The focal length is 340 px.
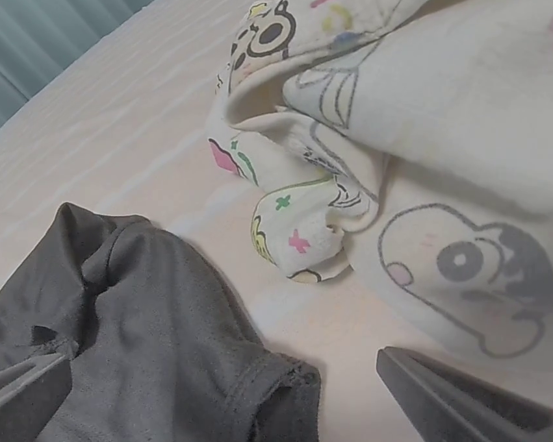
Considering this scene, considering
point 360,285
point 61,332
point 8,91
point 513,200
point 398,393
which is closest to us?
point 513,200

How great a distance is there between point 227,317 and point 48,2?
1.473 m

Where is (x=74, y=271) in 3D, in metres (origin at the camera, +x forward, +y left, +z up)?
(0.166, 0.111, -0.030)

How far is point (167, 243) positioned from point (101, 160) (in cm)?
18.9

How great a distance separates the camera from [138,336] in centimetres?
14.0

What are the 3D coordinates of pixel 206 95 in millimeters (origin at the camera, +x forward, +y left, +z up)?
(273, 58, 108)

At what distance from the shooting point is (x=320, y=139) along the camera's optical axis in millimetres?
97

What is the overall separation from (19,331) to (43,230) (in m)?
0.140

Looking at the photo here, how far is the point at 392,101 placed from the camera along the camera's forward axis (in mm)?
69

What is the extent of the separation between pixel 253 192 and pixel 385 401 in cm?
11.6

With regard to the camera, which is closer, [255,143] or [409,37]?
[409,37]

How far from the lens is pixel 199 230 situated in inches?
7.10

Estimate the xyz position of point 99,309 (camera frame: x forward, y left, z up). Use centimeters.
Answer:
(15.7, 9.0, -4.8)

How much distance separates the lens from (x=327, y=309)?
12.8 cm

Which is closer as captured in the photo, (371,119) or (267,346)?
(371,119)

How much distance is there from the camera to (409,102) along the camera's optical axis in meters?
0.066

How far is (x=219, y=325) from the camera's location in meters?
0.126

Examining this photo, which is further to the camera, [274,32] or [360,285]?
[360,285]

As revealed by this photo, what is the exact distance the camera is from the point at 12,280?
0.177 meters

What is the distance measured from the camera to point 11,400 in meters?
0.055

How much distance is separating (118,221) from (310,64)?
0.156 meters

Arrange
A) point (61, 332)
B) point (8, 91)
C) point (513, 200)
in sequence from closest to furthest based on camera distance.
point (513, 200), point (61, 332), point (8, 91)
